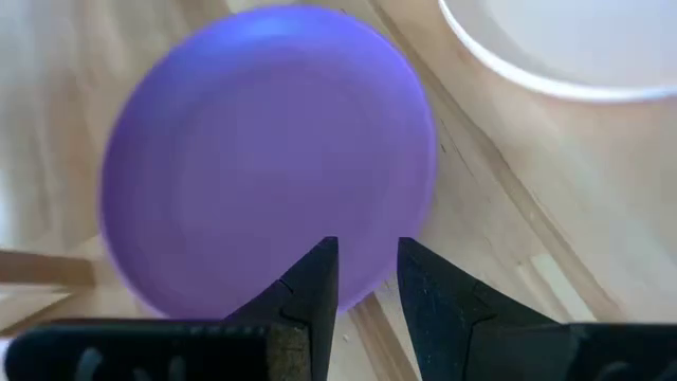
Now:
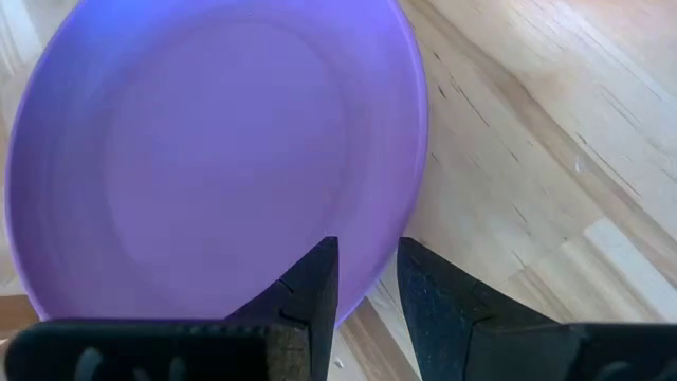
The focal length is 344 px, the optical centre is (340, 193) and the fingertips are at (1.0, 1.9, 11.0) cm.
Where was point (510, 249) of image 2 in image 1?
[481, 267]
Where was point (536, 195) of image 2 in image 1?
[501, 230]
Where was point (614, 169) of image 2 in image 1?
[555, 220]
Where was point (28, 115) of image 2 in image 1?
[124, 118]
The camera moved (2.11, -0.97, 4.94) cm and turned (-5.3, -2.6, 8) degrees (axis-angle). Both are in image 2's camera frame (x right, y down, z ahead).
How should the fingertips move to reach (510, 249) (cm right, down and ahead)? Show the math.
Same point in image 1: (481, 267)
Lens distortion: small
Without the rotation = (481, 267) rotated by (5.3, 2.6, -8) degrees = (504, 214)
Parallax in y = 214 - 249 = -35 px
Pixels from centre = 214 - 193 = 21 px
Depth = (focal length * move down - pixels from centre * move ahead) / parallax = (344 * (-0.97) - 21 * 4.94) / (-35) = (-333.68 - 103.74) / (-35) = -437.42 / (-35) = 12.5 cm
Right of the camera = (x - centre x) * depth / focal length = (510 - 340) * 12.5 / 344 = 6.2 cm
Down from the camera = (y - centre y) * depth / focal length = (249 - 193) * 12.5 / 344 = 2.0 cm
Offset = (right, down, depth) - fingertips = (6.2, 2.0, 12.5) - (1.0, 1.9, 11.0) = (5.2, 0.1, 1.5) cm
Would the fingertips close on that exact spot? no
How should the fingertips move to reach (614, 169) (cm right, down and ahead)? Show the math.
Same point in image 1: (555, 220)
Lens distortion: small
Without the rotation = (555, 220) rotated by (5.3, 2.6, -8) degrees = (577, 156)
Parallax in x = 577 - 614 = -37 px
Pixels from centre = 577 - 340 = 237 px
Depth = (focal length * move right - pixels from centre * move ahead) / parallax = (344 * 2.11 - 237 * 4.94) / (-37) = (725.84 - 1170.78) / (-37) = -444.94 / (-37) = 12.0 cm
Right of the camera = (x - centre x) * depth / focal length = (614 - 340) * 12.0 / 344 = 9.6 cm
Down from the camera = (y - centre y) * depth / focal length = (169 - 193) * 12.0 / 344 = -0.8 cm
Offset = (right, down, depth) - fingertips = (9.6, -0.8, 12.0) - (1.0, 1.9, 11.0) = (8.6, -2.7, 1.0) cm
Would the fingertips close on that exact spot? no
